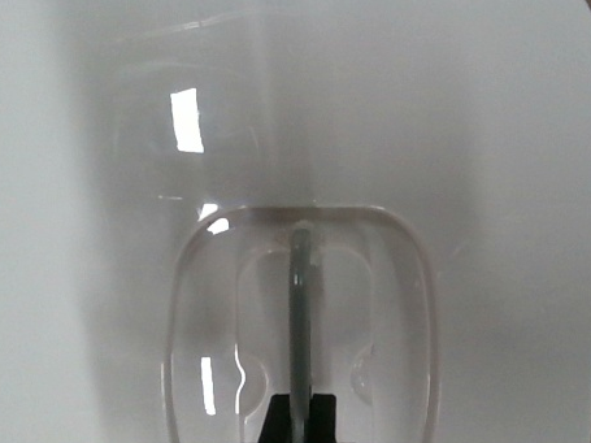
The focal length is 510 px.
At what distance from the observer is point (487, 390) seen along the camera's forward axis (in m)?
0.212

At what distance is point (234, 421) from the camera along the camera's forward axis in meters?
0.200

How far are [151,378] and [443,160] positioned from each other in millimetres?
145

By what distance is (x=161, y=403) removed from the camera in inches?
7.91

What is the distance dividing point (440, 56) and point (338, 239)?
0.081 meters

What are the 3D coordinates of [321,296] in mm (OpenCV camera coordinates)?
(11, 30, 200)

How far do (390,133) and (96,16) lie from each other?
0.376 ft

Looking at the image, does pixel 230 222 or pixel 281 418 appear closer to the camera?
pixel 281 418

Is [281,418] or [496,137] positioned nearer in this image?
[281,418]

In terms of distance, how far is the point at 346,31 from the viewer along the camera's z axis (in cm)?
19.0

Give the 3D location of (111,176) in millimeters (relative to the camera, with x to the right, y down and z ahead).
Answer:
(-69, -17, 196)

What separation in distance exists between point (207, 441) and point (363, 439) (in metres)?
0.063

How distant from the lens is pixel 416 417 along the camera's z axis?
0.211 metres

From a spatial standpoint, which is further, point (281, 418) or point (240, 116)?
point (240, 116)

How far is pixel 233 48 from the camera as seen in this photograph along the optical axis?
0.190 m

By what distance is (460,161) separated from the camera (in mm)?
200

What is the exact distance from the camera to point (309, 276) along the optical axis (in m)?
0.198

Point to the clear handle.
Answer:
(298,346)
